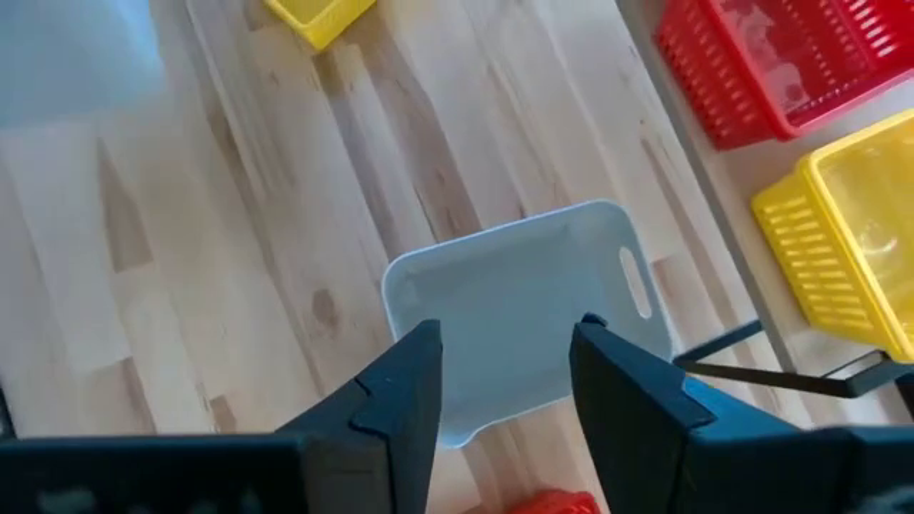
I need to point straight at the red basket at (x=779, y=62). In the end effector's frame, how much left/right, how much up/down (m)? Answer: It's 0.208 m to the right and 0.072 m up in the gripper's frame.
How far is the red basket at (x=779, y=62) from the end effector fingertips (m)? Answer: 0.333 m in a straight line.
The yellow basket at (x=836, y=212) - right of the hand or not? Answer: Yes
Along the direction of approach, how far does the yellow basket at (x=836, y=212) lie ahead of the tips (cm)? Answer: 12.4 cm in the pointing direction.
